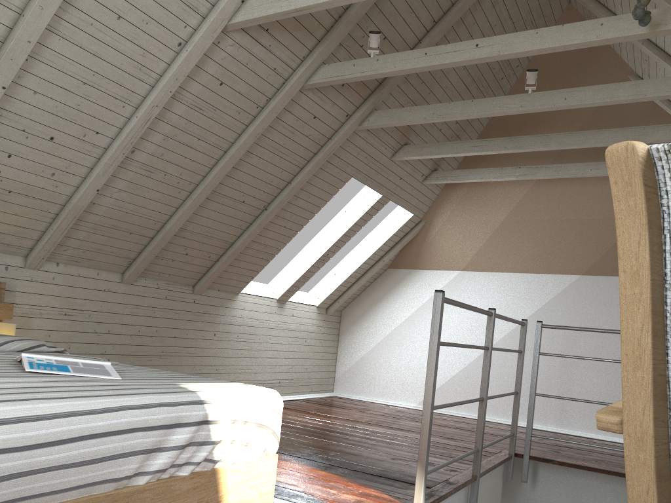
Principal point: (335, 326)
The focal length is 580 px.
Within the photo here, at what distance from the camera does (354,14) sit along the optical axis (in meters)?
2.76

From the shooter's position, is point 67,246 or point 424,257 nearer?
point 67,246

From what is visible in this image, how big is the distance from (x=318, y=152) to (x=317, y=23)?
862 millimetres

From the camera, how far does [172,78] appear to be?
8.19ft

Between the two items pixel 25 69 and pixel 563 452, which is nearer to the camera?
pixel 25 69

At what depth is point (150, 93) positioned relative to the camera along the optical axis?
2.53 meters

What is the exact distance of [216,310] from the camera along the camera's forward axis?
417 centimetres

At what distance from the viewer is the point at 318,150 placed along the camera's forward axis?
3508mm

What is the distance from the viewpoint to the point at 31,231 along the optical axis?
2796mm

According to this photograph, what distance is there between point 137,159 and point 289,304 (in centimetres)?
234

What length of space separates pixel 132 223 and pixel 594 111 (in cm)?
317

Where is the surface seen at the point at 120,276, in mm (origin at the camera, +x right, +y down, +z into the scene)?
(-1277, -299, 3419)

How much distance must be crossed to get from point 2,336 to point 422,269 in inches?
157

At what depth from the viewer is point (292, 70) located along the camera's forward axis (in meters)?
2.89

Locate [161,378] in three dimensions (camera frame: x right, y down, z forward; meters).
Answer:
(-0.47, 0.14, 1.55)

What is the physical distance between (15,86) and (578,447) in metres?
3.89

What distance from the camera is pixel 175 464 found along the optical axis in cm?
128

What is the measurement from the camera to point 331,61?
2.98 metres

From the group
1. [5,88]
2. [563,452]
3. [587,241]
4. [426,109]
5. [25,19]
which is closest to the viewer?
[25,19]

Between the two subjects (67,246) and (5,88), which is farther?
(67,246)

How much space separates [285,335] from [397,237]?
51.9 inches

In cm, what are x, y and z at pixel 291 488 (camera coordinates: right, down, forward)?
(-17, 64, 225)

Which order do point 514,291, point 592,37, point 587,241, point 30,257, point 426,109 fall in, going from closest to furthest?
point 592,37
point 30,257
point 426,109
point 587,241
point 514,291
